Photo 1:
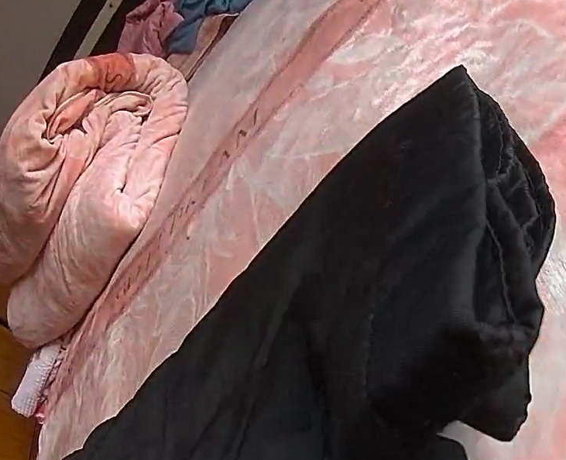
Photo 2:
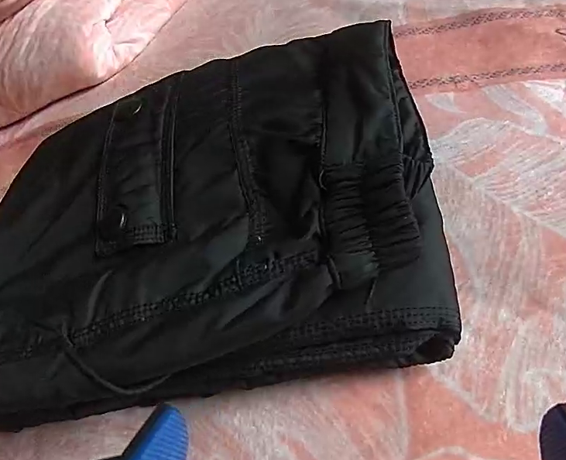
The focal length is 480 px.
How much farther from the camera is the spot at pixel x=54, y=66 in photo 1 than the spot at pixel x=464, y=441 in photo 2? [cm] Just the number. 167.6
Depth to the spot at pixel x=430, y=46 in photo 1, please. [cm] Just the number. 28.9
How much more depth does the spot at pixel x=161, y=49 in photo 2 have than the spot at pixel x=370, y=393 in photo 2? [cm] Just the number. 42.4
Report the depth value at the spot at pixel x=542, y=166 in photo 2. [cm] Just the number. 26.3
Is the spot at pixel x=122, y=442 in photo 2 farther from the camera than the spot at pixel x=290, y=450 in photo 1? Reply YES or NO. YES
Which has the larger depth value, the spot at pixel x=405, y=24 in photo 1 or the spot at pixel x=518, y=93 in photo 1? spot at pixel x=405, y=24 in photo 1
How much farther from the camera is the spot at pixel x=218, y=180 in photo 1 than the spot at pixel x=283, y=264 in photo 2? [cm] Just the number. 35.6
